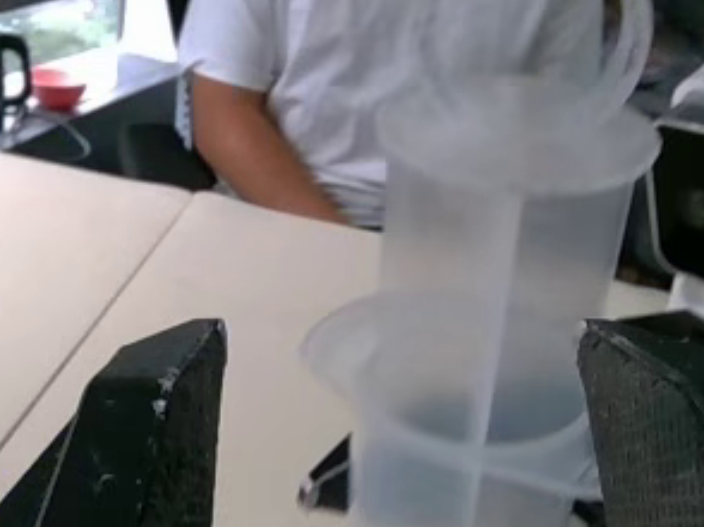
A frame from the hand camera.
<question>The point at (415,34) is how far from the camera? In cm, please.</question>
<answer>97.8</answer>
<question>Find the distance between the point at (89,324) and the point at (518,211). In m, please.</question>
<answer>0.428</answer>
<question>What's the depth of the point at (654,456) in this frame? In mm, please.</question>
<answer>81</answer>
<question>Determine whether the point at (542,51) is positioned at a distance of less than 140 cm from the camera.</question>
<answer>yes</answer>
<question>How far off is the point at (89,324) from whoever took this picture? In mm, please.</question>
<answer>525</answer>
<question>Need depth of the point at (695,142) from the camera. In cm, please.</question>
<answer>18.0</answer>
